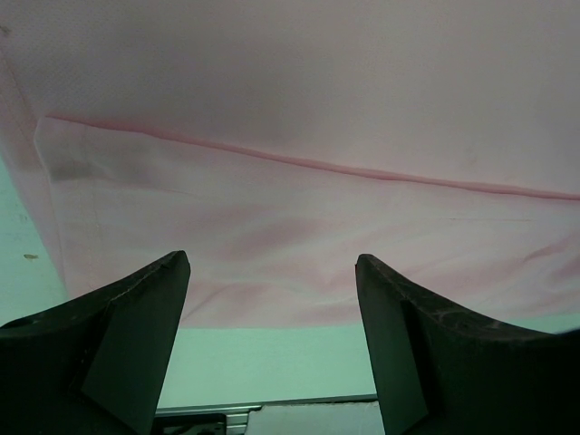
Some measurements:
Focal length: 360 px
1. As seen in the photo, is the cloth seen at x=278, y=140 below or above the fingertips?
The cloth seen at x=278, y=140 appears above the fingertips in the photo.
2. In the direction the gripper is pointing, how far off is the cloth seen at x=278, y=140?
5.8 cm or so.
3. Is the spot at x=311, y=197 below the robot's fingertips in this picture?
No.
